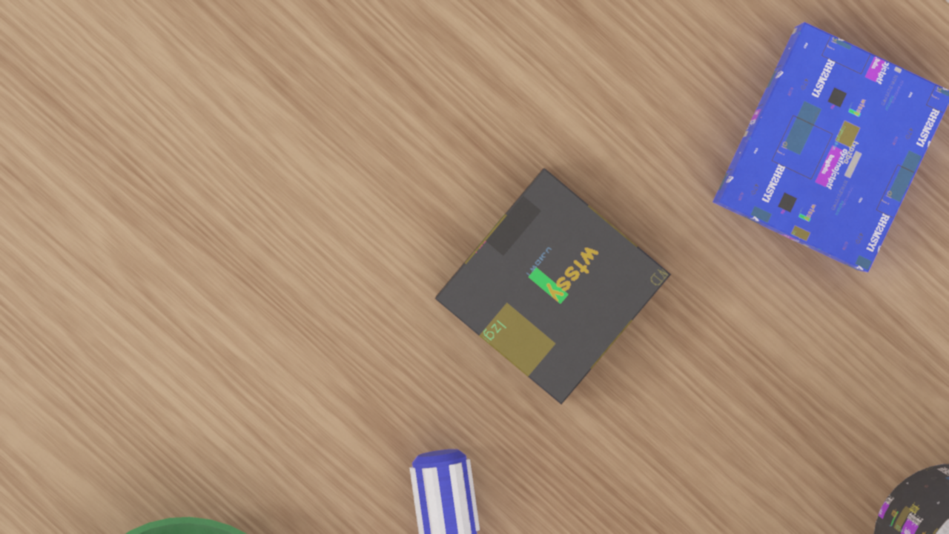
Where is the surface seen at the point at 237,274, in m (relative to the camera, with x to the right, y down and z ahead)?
(-0.112, 0.003, 0.950)

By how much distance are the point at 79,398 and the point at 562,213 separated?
0.246 meters

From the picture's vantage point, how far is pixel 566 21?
3.104 feet

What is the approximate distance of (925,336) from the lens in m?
0.951

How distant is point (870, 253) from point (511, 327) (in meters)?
0.168

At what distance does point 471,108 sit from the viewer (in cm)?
94.8

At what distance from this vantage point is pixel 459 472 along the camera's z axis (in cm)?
92.8

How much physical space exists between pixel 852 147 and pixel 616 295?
0.419 ft

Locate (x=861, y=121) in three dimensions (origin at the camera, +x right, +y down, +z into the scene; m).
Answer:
(0.177, -0.067, 0.919)

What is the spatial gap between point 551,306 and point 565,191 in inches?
2.10

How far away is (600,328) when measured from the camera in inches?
36.40

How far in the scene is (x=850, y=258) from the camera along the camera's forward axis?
922 mm

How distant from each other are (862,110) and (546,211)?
15.2cm

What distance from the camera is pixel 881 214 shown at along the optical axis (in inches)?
36.26

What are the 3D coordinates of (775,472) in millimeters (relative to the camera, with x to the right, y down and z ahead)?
(143, 98, 953)

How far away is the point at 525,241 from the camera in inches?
36.35

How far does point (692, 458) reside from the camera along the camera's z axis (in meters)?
0.953

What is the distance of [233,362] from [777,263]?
262 mm
